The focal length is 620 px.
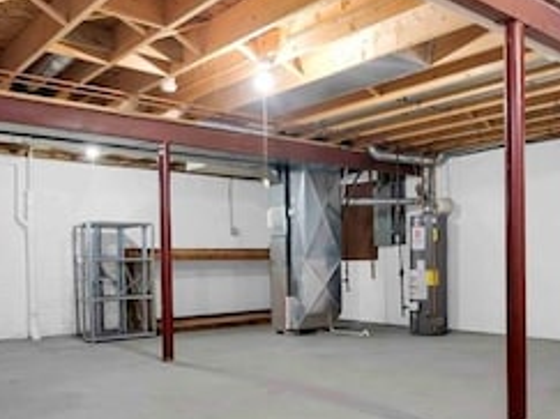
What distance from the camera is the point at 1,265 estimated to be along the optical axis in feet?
28.6

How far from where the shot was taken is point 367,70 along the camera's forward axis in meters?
4.63

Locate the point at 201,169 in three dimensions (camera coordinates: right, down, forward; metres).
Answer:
(-0.98, -0.54, 9.64)

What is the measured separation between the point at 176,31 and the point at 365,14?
1.31 m

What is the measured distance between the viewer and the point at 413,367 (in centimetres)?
529

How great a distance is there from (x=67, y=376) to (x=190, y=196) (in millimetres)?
4277

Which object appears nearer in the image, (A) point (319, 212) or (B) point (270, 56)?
(B) point (270, 56)

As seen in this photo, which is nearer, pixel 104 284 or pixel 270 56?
pixel 270 56

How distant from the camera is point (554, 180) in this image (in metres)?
6.67

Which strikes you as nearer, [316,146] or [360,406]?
[360,406]

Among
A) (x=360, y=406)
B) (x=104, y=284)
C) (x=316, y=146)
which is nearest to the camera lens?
(x=360, y=406)

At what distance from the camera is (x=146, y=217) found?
9528 millimetres

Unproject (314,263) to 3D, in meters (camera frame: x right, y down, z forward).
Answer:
(0.52, 0.73, 8.27)

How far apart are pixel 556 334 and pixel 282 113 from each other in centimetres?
388

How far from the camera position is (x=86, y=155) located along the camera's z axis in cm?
922

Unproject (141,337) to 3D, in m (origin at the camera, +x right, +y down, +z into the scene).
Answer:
(-1.63, 1.67, 8.59)

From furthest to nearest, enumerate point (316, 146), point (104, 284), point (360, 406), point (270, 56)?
point (104, 284) → point (316, 146) → point (270, 56) → point (360, 406)

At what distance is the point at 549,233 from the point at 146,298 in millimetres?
5278

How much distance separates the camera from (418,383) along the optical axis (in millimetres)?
4591

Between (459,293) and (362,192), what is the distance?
6.79 ft

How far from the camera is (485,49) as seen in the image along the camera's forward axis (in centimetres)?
411

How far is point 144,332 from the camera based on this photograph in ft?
28.8

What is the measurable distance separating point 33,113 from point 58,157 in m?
3.03
